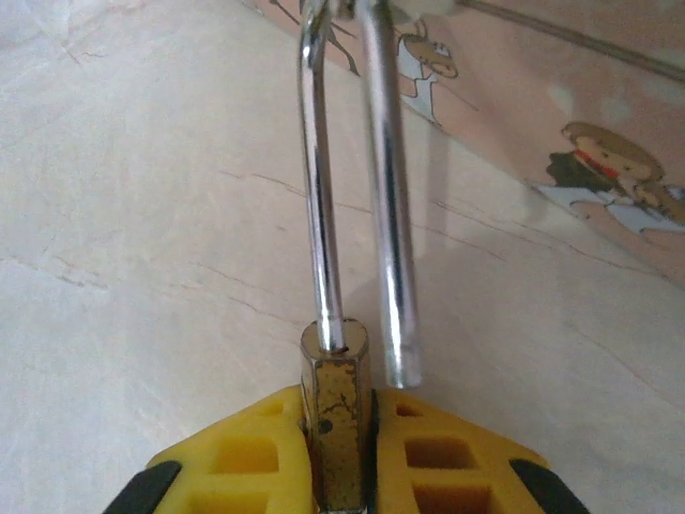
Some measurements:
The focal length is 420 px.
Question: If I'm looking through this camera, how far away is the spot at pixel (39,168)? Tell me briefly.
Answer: Roughly 12.3 centimeters from the viewpoint.

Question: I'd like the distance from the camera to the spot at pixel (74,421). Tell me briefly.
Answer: Close to 11.5 centimeters.

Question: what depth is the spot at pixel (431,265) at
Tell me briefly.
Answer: About 9.7 centimeters.

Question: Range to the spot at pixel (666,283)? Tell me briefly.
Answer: 8.7 centimeters.

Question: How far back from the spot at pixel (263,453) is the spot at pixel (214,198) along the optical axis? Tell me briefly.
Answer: It's 3.9 centimeters deeper.

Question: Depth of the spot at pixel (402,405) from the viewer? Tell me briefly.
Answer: 8.3 centimeters, roughly.

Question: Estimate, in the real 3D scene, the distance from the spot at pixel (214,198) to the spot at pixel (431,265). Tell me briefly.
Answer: Around 5.8 centimeters.

